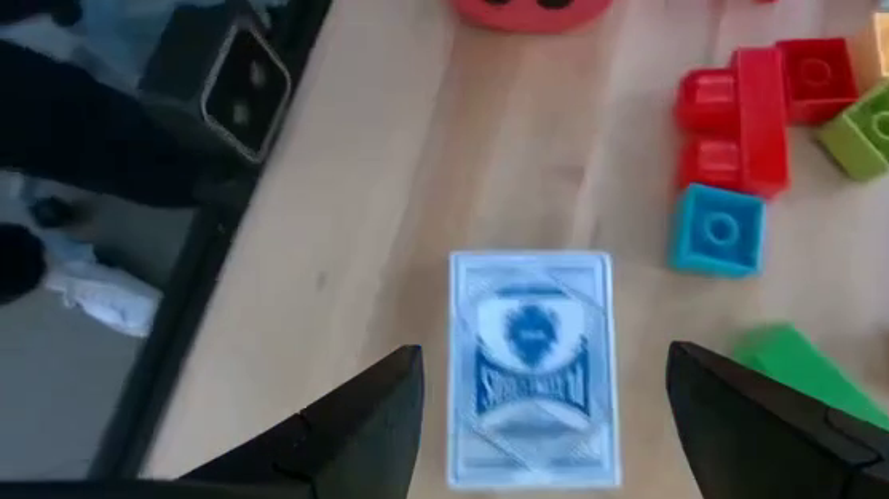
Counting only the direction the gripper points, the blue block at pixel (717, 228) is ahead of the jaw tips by 114 millimeters.
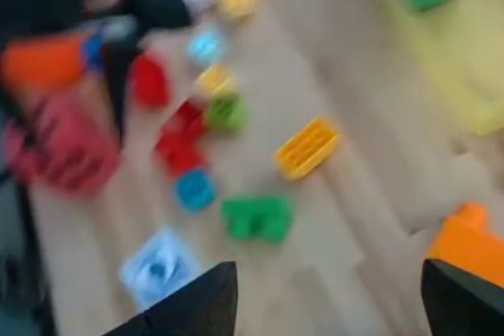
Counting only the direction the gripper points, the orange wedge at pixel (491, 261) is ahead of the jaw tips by 170 millimeters.
